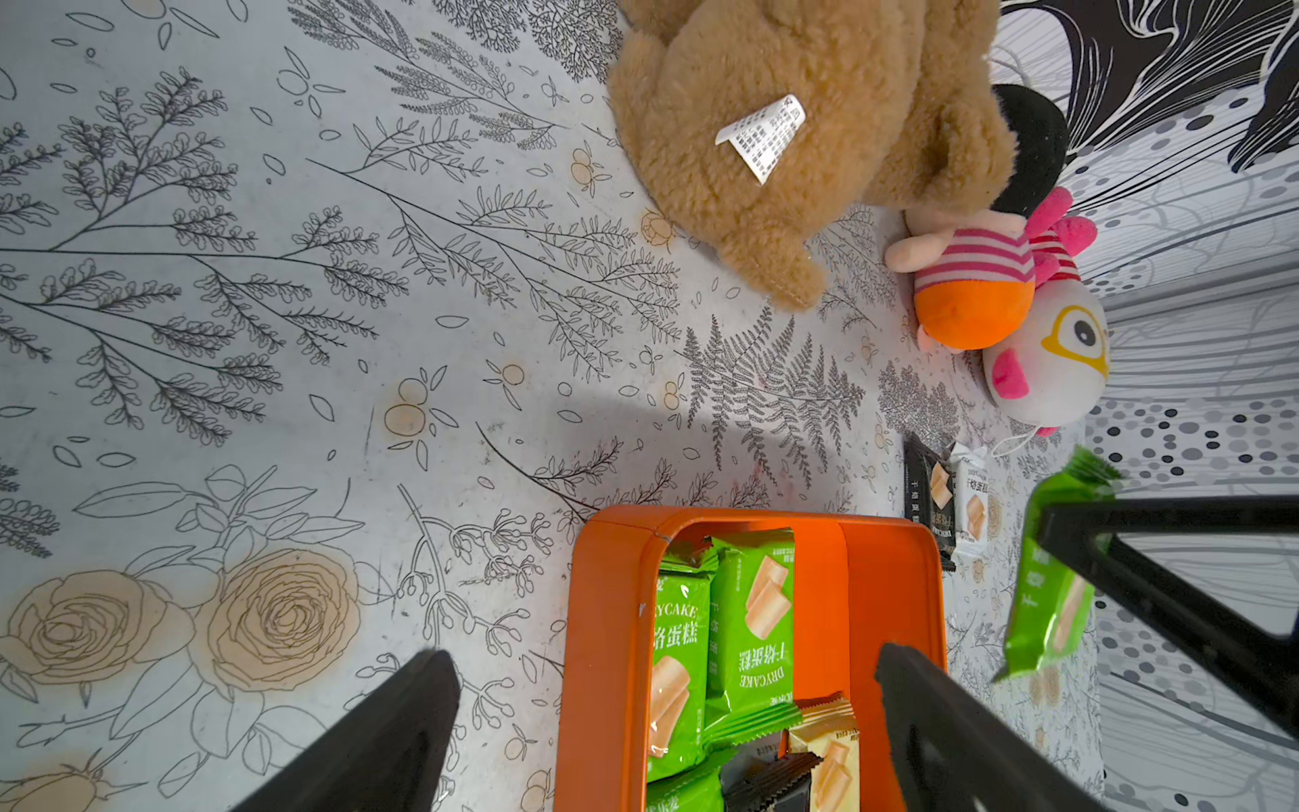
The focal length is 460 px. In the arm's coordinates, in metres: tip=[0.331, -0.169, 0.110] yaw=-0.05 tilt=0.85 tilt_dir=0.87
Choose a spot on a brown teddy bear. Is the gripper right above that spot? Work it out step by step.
Brown teddy bear: pixel (795, 49)
Spot straight below the gripper: (508, 587)
Offset right in the picture: about 0.062 m
Offset up in the picture: about 0.178 m
Picture right, in the arm's axes = (cos(yaw), sin(yaw)) = (cos(-0.05), sin(-0.05)) = (0.999, -0.050)
Picture up, in the arm's axes = (-sin(yaw), cos(yaw)) = (0.050, 0.999)
Move = offset right * picture right + offset up * picture up = 0.062 * (0.999, -0.050) + 0.178 * (0.050, 0.999) = (0.071, 0.175) m
Goal = tip + move = (0.331, -0.169) + (0.071, 0.175) = (0.402, 0.006) m
Length of the move = sqrt(0.071^2 + 0.175^2) = 0.189 m
Lined up (within 0.02 m)? 0.189 >= 0.02, so no
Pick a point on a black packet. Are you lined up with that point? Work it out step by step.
Black packet: pixel (931, 505)
Spot straight below the gripper: (508, 587)
Offset right in the picture: about 0.291 m
Offset up in the picture: about 0.025 m
Picture right, in the arm's axes = (cos(yaw), sin(yaw)) = (cos(-0.05), sin(-0.05)) = (0.999, -0.050)
Picture up, in the arm's axes = (-sin(yaw), cos(yaw)) = (0.050, 0.999)
Move = offset right * picture right + offset up * picture up = 0.291 * (0.999, -0.050) + 0.025 * (0.050, 0.999) = (0.292, 0.010) m
Goal = tip + move = (0.331, -0.169) + (0.292, 0.010) = (0.623, -0.159) m
Length of the move = sqrt(0.292^2 + 0.010^2) = 0.292 m
Lined up (within 0.02 m)? 0.292 >= 0.02, so no
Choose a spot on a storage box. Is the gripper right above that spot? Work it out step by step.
Storage box: pixel (868, 573)
Spot straight below the gripper: (508, 587)
Offset right in the picture: about 0.210 m
Offset up in the picture: about -0.012 m, after correcting for the viewing angle (in raw pixels, the point is above the landing spot)
Picture right, in the arm's axes = (cos(yaw), sin(yaw)) = (cos(-0.05), sin(-0.05)) = (0.999, -0.050)
Picture up, in the arm's axes = (-sin(yaw), cos(yaw)) = (0.050, 0.999)
Move = offset right * picture right + offset up * picture up = 0.210 * (0.999, -0.050) + (-0.012) * (0.050, 0.999) = (0.209, -0.022) m
Goal = tip + move = (0.331, -0.169) + (0.209, -0.022) = (0.540, -0.191) m
Length of the move = sqrt(0.209^2 + (-0.022)^2) = 0.210 m
Lined up (within 0.02 m)? 0.210 >= 0.02, so no
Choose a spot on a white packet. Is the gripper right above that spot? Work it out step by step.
White packet: pixel (967, 458)
Spot straight below the gripper: (508, 587)
Offset right in the picture: about 0.360 m
Offset up in the picture: about 0.059 m
Picture right, in the arm's axes = (cos(yaw), sin(yaw)) = (cos(-0.05), sin(-0.05)) = (0.999, -0.050)
Picture up, in the arm's axes = (-sin(yaw), cos(yaw)) = (0.050, 0.999)
Move = offset right * picture right + offset up * picture up = 0.360 * (0.999, -0.050) + 0.059 * (0.050, 0.999) = (0.363, 0.041) m
Goal = tip + move = (0.331, -0.169) + (0.363, 0.041) = (0.694, -0.128) m
Length of the move = sqrt(0.363^2 + 0.041^2) = 0.365 m
Lined up (within 0.02 m)? 0.365 >= 0.02, so no
